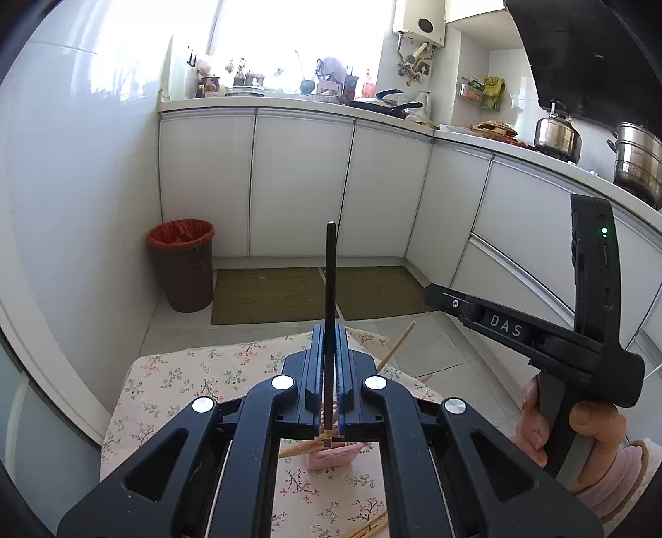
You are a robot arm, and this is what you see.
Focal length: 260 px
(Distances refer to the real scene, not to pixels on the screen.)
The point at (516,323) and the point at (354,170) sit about 105.6 centimetres from each other.
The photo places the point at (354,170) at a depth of 104.7 centimetres.
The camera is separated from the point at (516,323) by 9.7 centimetres.
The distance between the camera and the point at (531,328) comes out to 9.1 centimetres.
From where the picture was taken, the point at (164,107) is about 66.4 centimetres away.
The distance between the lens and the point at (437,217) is 109.2 centimetres.
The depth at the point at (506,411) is 64.0 centimetres.
